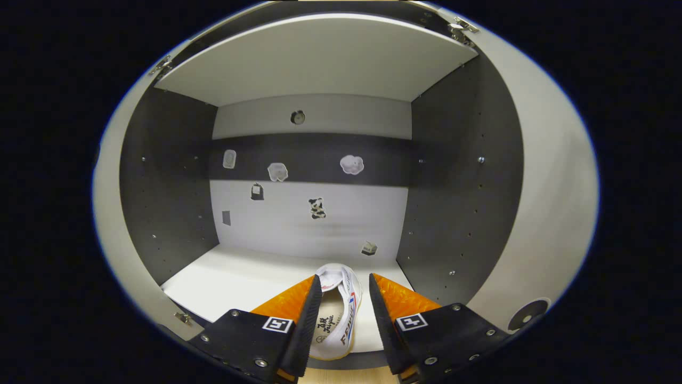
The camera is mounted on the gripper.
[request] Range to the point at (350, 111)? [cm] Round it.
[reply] The point at (350, 111) sits about 33 centimeters away.
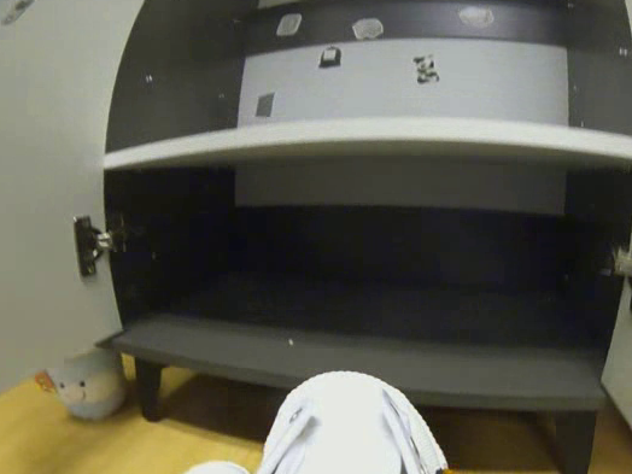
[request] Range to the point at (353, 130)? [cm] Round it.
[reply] The point at (353, 130) sits about 26 centimeters away.
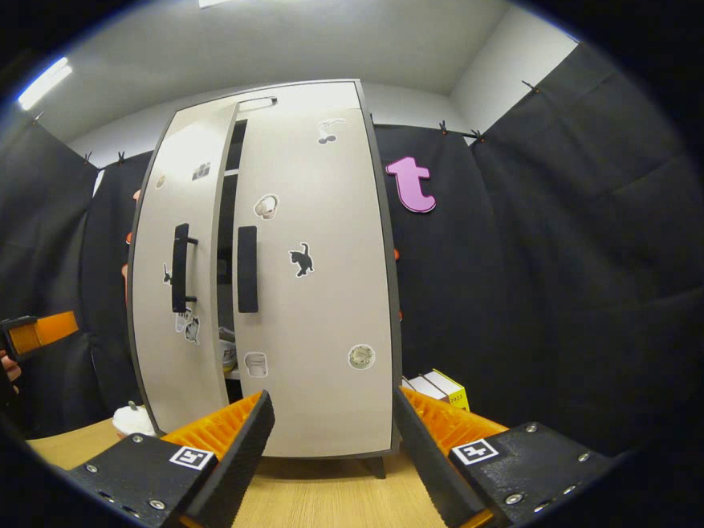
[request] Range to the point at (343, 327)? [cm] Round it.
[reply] The point at (343, 327) sits about 41 centimeters away.
